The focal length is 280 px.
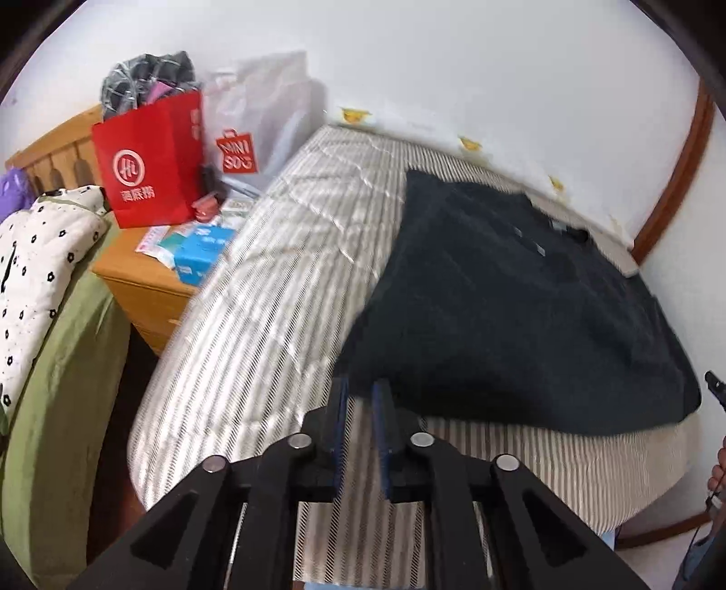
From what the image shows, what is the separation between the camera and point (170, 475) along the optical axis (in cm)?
10.9

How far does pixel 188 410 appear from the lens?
0.135 meters

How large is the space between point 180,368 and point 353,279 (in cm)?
14.4

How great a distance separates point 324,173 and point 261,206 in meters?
0.112

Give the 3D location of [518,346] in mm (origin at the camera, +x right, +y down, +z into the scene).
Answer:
(122, 25, 186)

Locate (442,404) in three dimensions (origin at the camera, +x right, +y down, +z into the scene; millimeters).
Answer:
(50, 53, 154)

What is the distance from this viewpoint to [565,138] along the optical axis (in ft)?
1.375

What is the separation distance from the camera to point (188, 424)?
0.130m

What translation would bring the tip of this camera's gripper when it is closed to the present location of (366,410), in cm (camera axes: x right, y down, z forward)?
(0.5, 2.0, 2.1)

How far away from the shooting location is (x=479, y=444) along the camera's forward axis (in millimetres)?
153

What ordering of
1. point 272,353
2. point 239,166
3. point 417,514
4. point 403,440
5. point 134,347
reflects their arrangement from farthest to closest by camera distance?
point 134,347
point 239,166
point 272,353
point 417,514
point 403,440

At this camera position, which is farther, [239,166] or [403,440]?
[239,166]

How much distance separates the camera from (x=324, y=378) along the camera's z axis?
16.5 centimetres

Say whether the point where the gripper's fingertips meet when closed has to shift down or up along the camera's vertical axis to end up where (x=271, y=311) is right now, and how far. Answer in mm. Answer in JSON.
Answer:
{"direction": "up", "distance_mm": 37}

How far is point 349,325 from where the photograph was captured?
19.2 centimetres

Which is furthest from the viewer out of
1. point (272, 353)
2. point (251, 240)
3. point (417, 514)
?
point (251, 240)

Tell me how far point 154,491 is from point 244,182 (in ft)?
1.797

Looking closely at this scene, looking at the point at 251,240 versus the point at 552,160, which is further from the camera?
the point at 552,160

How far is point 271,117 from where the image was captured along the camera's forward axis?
0.403m

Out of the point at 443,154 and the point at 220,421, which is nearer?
the point at 220,421

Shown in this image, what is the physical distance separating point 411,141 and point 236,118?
1.112ft

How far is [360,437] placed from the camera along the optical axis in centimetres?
14.7

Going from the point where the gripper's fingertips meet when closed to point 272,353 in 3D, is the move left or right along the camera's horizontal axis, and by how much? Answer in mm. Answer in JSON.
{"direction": "left", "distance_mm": 54}

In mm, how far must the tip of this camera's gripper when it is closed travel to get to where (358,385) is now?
20

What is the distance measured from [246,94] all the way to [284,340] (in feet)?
1.492

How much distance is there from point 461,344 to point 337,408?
109 mm

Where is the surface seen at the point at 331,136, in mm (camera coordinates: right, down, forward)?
(-49, -321, 427)
